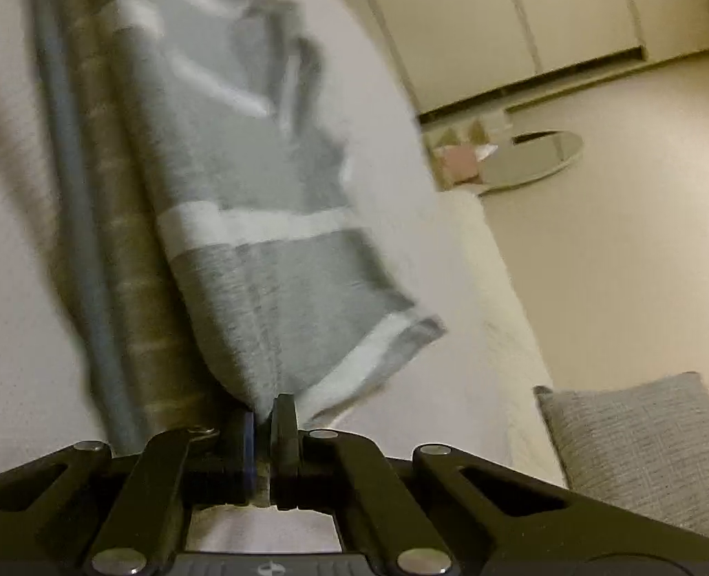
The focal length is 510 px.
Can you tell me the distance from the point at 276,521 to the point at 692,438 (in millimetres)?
806

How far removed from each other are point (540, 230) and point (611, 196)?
0.29 meters

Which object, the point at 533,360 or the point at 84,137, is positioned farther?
the point at 533,360

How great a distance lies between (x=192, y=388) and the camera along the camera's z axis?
135 mm

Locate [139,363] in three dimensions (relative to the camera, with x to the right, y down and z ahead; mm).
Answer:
(-60, 22, 135)

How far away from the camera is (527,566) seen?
57mm

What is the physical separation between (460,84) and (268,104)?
82.06 inches

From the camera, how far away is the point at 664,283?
3.807 ft

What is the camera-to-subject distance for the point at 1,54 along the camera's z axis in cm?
11.7

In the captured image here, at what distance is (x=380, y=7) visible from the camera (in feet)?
6.29

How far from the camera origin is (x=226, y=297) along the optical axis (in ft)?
0.43

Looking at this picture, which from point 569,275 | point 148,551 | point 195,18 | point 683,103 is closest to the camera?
point 148,551

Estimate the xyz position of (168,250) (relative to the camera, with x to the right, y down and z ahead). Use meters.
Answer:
(-0.052, -0.011, 0.138)

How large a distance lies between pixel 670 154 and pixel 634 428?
1.27m

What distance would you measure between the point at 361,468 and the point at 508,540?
0.096 ft

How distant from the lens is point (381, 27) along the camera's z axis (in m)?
1.97

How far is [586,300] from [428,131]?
1.24m

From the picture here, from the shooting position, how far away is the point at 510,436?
764 mm

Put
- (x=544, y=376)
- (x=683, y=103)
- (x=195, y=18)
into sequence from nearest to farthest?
1. (x=195, y=18)
2. (x=544, y=376)
3. (x=683, y=103)

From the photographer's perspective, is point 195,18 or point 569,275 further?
point 569,275

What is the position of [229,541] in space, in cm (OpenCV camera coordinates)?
(-4.1, 8.9, 16.0)

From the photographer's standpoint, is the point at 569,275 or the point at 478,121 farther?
the point at 478,121

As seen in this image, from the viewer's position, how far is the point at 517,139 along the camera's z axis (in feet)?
6.53
